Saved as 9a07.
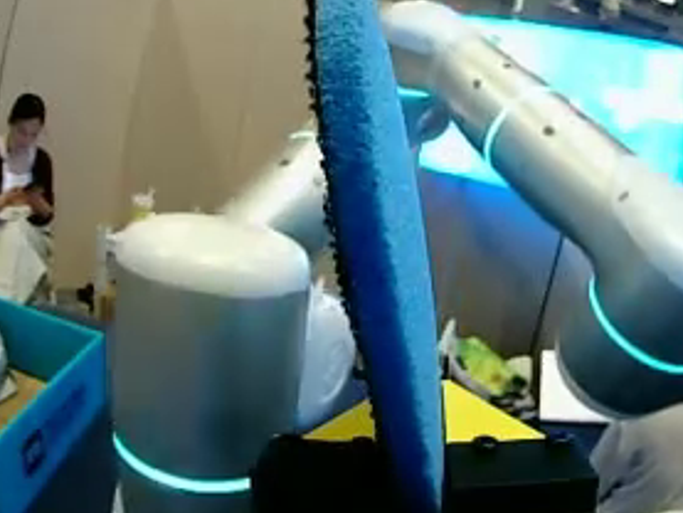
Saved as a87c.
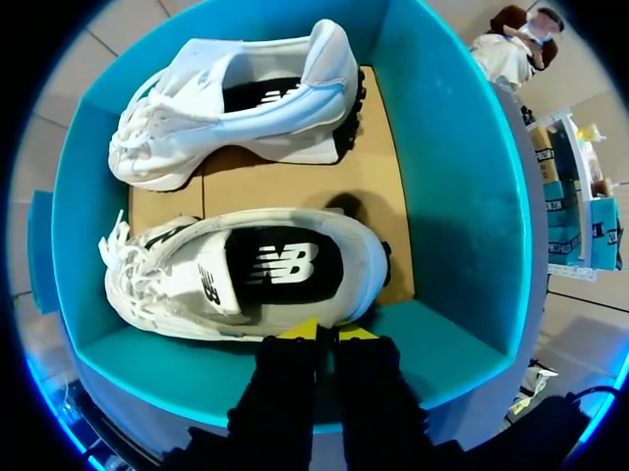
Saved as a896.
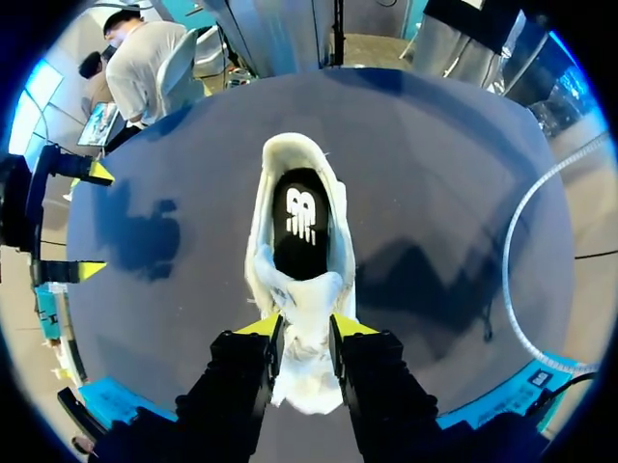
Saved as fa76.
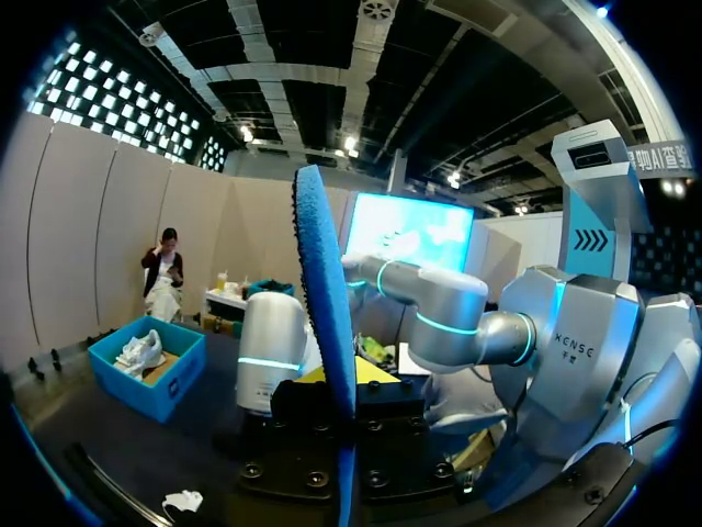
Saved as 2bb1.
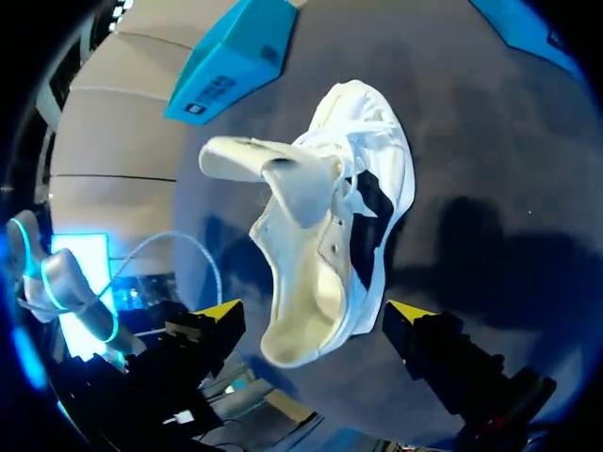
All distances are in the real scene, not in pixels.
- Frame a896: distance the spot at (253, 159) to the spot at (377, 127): 18.8cm
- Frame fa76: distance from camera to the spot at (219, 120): 498.4cm
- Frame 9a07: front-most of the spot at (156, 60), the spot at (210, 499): the spot at (210, 499)
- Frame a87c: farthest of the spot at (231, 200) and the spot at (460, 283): the spot at (231, 200)
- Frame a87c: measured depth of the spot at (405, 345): 11.6cm
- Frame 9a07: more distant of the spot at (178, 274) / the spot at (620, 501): the spot at (620, 501)
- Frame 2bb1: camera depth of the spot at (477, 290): 14.4cm
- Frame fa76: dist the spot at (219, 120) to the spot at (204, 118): 51.3cm
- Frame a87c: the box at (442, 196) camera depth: 12.9cm
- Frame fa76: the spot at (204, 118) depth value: 471.7cm
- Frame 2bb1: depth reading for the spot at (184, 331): 6.2cm
